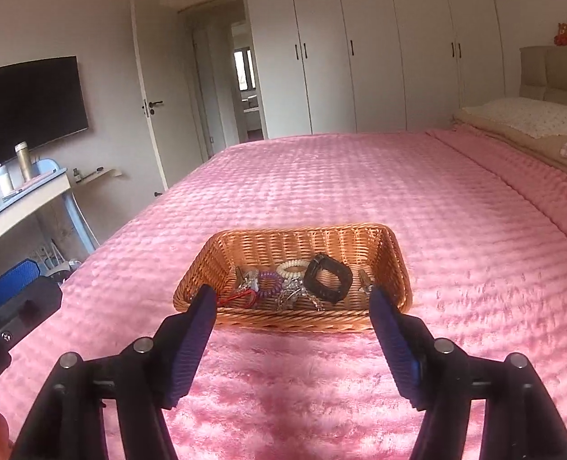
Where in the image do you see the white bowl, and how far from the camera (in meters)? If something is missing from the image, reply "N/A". N/A
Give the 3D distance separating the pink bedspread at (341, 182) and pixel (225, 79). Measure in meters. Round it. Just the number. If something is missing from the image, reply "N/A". 3.6
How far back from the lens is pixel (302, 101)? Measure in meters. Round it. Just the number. 2.0
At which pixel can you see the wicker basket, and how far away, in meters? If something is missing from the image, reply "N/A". (296, 238), 0.4 meters
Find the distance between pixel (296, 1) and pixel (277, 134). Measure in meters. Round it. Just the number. 1.1
